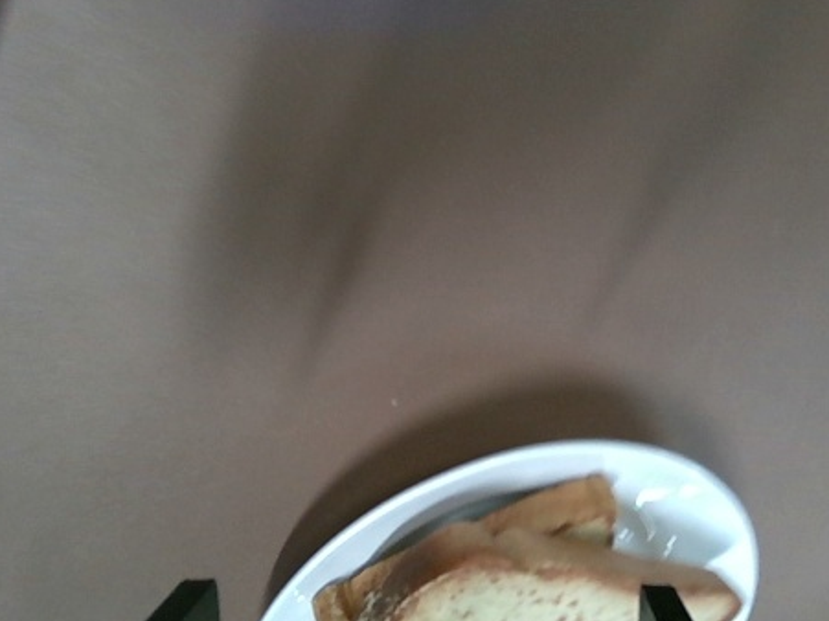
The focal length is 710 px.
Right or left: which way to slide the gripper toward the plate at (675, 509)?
right
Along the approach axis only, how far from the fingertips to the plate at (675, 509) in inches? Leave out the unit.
4.7
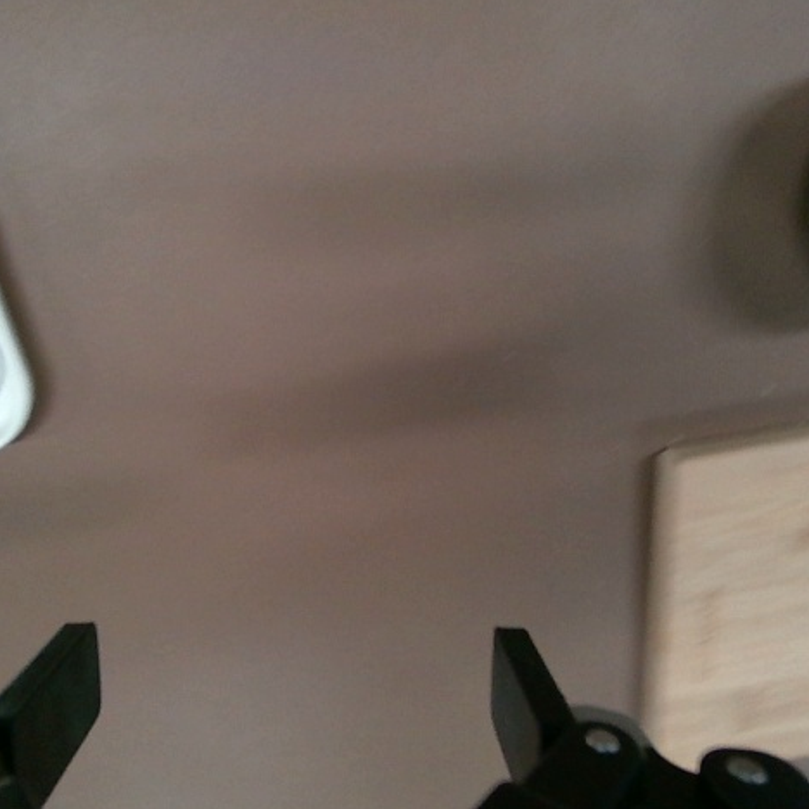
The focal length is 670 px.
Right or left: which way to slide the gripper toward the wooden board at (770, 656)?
right
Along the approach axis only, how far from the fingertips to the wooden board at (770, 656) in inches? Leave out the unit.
8.7
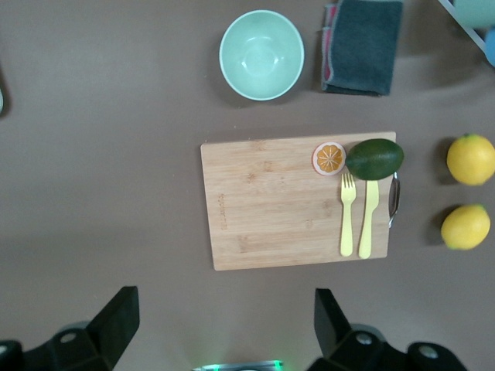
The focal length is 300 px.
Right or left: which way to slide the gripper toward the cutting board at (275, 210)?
right
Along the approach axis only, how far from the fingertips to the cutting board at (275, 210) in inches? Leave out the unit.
14.5
